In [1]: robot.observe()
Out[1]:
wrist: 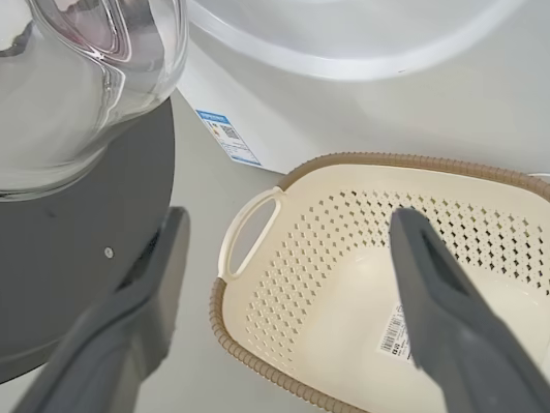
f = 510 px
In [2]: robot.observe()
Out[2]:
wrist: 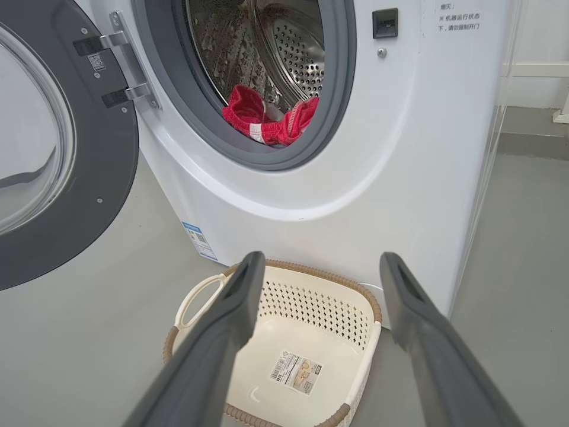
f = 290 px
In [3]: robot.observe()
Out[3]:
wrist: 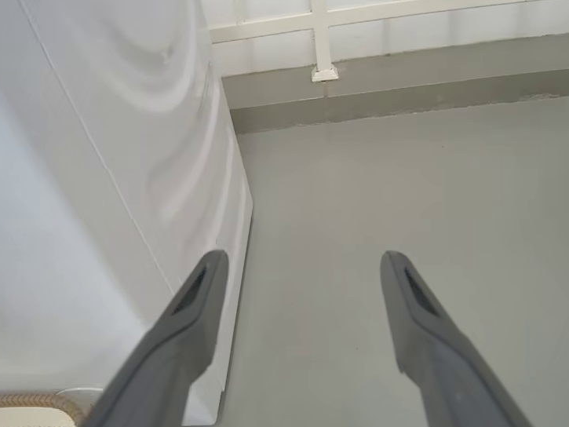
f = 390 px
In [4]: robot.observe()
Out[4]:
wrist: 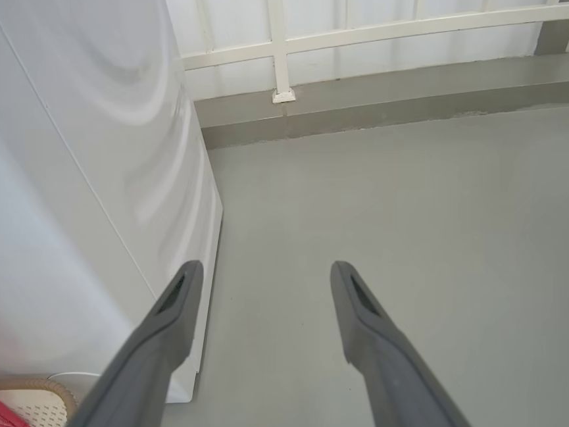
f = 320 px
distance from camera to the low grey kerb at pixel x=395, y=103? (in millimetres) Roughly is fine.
The low grey kerb at pixel x=395, y=103 sits about 889 mm away.
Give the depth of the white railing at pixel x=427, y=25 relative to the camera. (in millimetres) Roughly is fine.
Roughly 892 mm from the viewpoint.
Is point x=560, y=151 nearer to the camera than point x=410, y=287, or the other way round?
Point x=410, y=287 is closest.
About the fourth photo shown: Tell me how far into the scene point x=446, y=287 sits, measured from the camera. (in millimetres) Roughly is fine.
520 mm, roughly.
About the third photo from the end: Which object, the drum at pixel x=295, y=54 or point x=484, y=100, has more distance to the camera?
The drum at pixel x=295, y=54 is further away.
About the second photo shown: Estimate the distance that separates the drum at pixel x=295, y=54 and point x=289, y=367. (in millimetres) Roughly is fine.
Somewhere around 600 mm.
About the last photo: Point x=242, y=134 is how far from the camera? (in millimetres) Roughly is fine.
It's about 910 mm away.
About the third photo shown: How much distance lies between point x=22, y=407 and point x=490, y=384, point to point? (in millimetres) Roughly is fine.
The distance is about 460 mm.
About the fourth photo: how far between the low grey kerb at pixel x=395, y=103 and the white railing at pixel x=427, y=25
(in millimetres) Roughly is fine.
Approximately 230 mm.
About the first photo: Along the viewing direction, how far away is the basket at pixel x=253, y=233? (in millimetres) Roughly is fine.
The depth is 513 mm.
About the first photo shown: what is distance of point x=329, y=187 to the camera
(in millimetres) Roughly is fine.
I'd say 547 mm.
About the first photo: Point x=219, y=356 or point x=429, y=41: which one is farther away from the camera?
It's point x=219, y=356.
